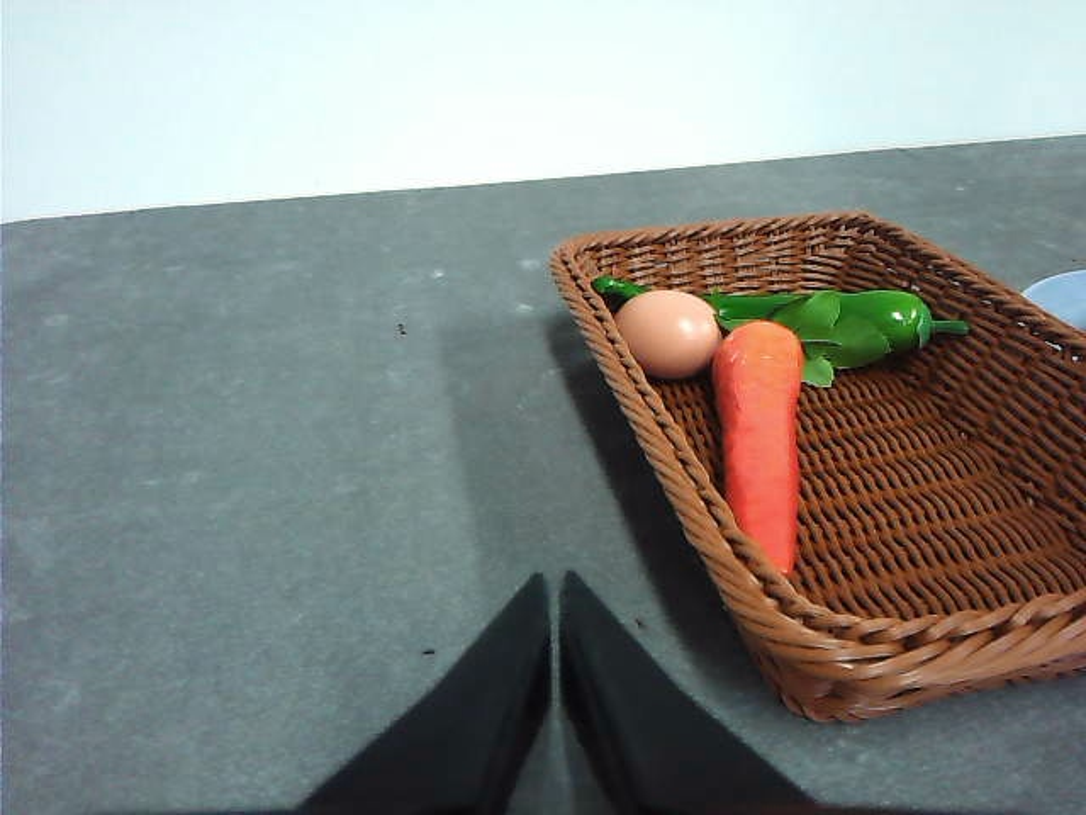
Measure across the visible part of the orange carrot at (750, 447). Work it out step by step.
Actual size: about 2.8 cm
Edges: (724, 446), (797, 449)
Size in the image = sqrt((797 - 724)^2 + (449 - 446)^2) = 73 px
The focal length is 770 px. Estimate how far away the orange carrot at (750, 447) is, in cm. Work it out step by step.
Depth = focal length * actual size / size in the image = 770 * 2.8 / 73 = 29.5 cm
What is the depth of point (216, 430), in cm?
38.2
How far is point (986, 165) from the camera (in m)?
0.75
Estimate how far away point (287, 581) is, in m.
0.29
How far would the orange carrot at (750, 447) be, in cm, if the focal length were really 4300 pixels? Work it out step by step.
Depth = focal length * actual size / size in the image = 4300 * 2.8 / 73 = 164.9 cm
